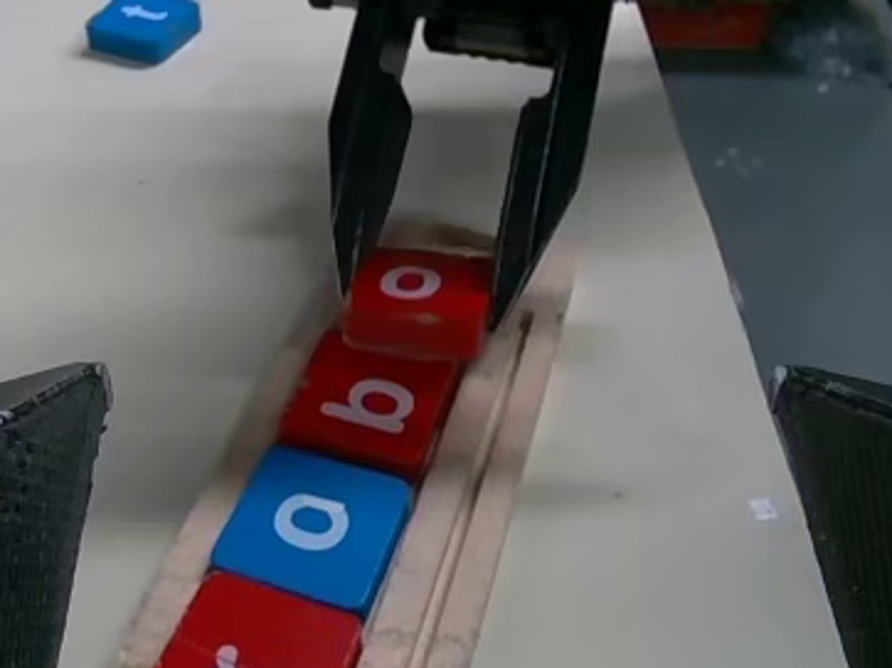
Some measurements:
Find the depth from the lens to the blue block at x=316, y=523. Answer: 18.7 cm
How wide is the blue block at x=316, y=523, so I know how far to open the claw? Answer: 3.2 cm
